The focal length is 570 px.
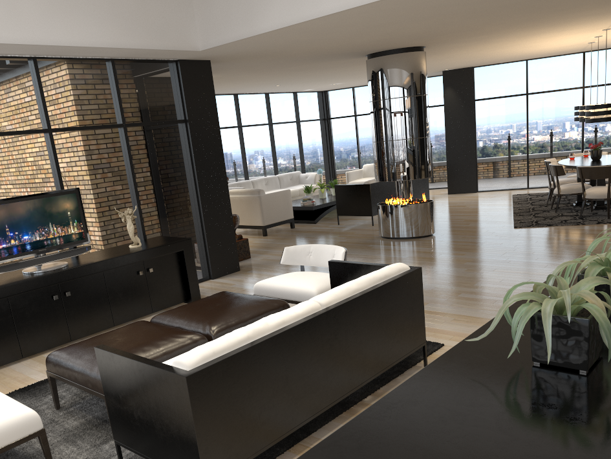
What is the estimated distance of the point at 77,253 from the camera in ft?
18.8

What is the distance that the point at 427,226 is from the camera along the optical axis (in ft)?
28.6

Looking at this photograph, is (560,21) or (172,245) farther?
(560,21)

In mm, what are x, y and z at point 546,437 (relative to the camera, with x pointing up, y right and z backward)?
(-427, 498, -1139)

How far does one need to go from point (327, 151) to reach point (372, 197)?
5.47 meters

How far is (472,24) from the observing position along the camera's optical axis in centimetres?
685

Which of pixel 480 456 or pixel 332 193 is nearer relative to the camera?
pixel 480 456

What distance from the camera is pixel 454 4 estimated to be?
5562 millimetres

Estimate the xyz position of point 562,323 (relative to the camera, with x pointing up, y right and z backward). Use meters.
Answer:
(-0.24, 0.65, -1.42)

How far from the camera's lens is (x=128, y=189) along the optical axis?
6.70 meters

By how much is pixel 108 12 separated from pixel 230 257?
3.27m

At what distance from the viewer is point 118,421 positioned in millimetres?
3014

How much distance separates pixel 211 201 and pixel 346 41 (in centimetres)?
258

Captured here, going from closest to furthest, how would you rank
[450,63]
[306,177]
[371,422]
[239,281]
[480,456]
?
[480,456] → [371,422] → [239,281] → [450,63] → [306,177]

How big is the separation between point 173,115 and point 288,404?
5.00 meters

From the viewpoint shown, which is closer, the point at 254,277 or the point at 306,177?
the point at 254,277

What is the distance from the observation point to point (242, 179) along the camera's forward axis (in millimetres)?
13286

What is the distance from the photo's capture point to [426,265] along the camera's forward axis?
277 inches

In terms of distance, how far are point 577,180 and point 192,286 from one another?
23.1 feet

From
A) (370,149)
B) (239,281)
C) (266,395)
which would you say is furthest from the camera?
(370,149)

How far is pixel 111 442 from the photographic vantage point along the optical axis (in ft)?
11.3

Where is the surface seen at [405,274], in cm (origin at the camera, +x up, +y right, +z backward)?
(-30, 67, -380)

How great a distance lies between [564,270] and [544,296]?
2.95ft
